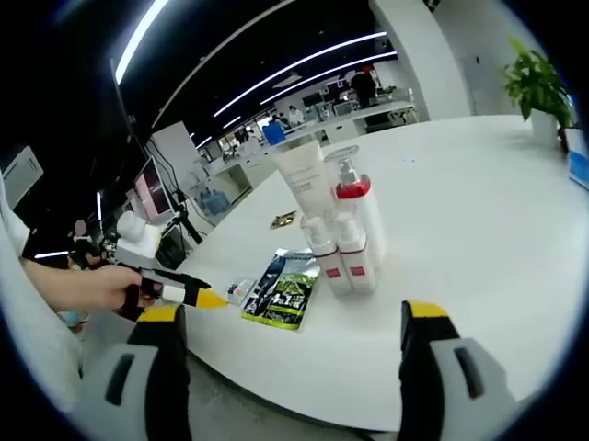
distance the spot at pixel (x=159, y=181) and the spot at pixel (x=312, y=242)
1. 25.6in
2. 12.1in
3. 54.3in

1

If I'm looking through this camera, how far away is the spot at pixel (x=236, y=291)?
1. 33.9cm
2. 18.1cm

1

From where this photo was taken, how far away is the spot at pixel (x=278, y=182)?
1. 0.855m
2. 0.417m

1

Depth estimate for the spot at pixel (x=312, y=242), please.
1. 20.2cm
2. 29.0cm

1

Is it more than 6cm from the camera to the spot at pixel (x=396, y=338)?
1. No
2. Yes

2

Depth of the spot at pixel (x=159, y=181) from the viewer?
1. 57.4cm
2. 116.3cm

1

